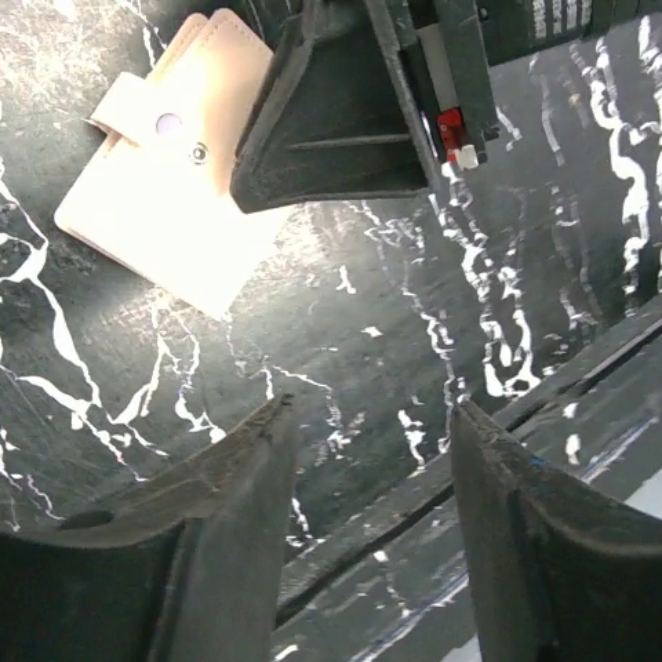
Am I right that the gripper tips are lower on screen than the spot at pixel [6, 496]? No.
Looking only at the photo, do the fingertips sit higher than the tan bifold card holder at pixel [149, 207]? No.
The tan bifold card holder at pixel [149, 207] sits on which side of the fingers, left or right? Pretty sure it's left.
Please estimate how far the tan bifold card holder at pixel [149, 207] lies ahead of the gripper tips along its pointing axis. Still 106 mm.
